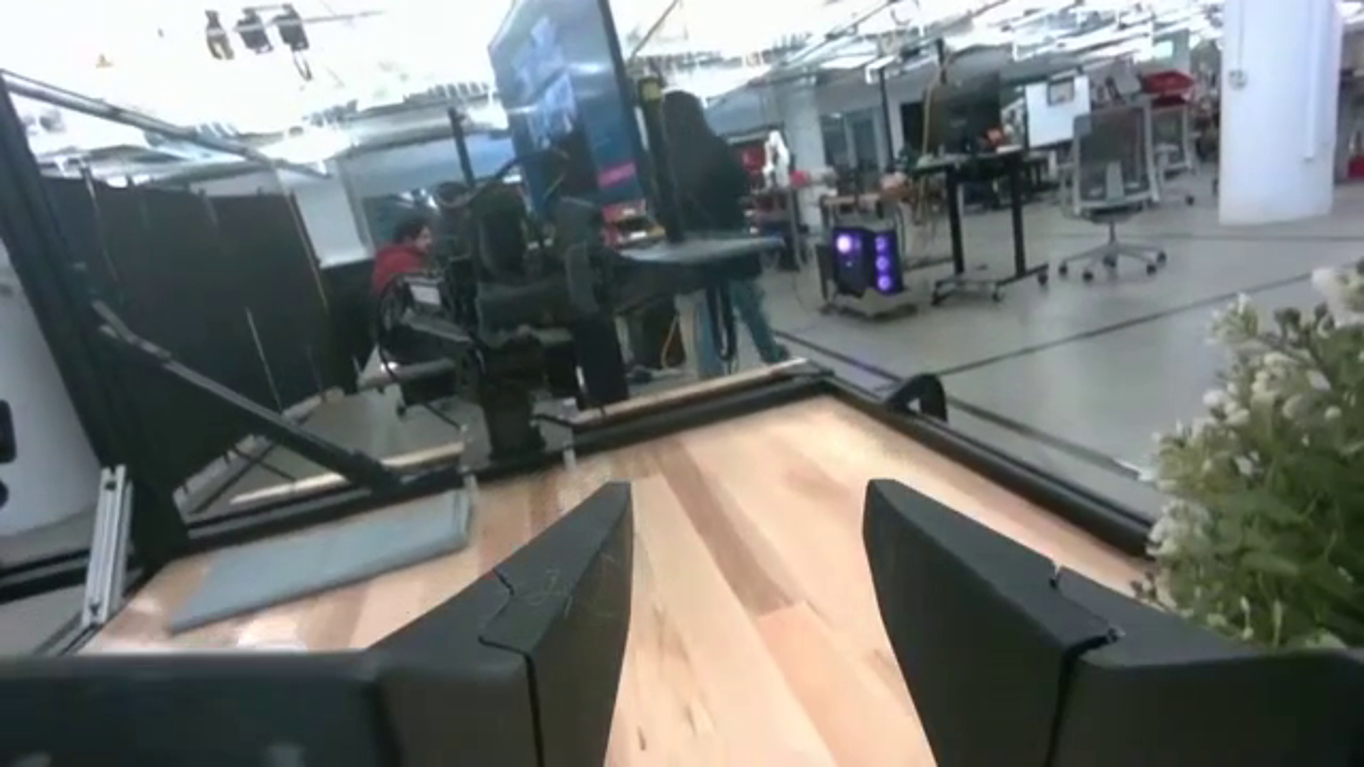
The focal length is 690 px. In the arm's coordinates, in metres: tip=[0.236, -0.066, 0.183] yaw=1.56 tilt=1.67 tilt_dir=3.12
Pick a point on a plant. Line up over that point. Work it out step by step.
Plant: pixel (1258, 533)
Going straight down, the gripper lands: below the picture
Offset right in the picture ≈ 0.121 m
Offset up in the picture ≈ 0.046 m
Picture right, in the arm's axes = (cos(yaw), sin(yaw)) = (cos(1.56), sin(1.56)) = (0.011, 1.000)
Picture up, in the arm's axes = (-sin(yaw), cos(yaw)) = (-1.000, 0.011)
Move = offset right × picture right + offset up × picture up = 0.121 × (0.011, 1.000) + 0.046 × (-1.000, 0.011) = (-0.045, 0.122) m
Goal = tip + move = (0.236, -0.066) + (-0.045, 0.122) = (0.191, 0.056) m
Length of the move = √((-0.045)² + 0.122²) = 0.130 m
Lined up to begin with (within 0.02 m)? 0.130 ≥ 0.02, so no
